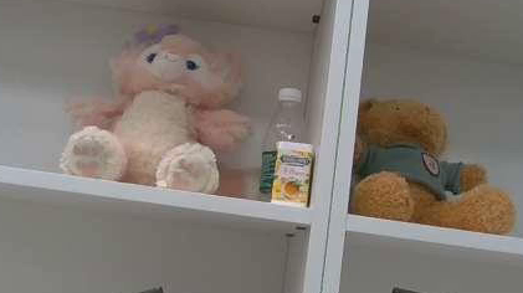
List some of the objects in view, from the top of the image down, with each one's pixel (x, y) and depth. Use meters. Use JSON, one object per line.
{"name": "pink plush toy", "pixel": [167, 119], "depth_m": 0.649}
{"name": "clear plastic bottle", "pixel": [287, 123], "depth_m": 0.668}
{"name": "brown plush toy", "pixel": [400, 144], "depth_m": 0.687}
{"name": "yellow juice carton", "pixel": [295, 162], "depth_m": 0.573}

